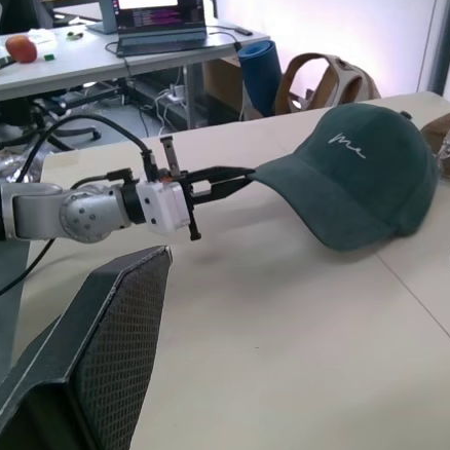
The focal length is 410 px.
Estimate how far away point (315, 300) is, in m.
0.427
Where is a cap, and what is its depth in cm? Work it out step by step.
Location: (360, 180)
Edge pixels: (315, 129), (399, 234)
Span in the image = √((399 − 315)² + (234 − 129)²) = 134 px
Physical span ≈ 17.1 cm
Distance = focal length × physical span / span in the image = 410 × 17.1 / 134 = 52.3 cm
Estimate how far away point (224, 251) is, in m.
0.488
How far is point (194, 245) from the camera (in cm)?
49.5
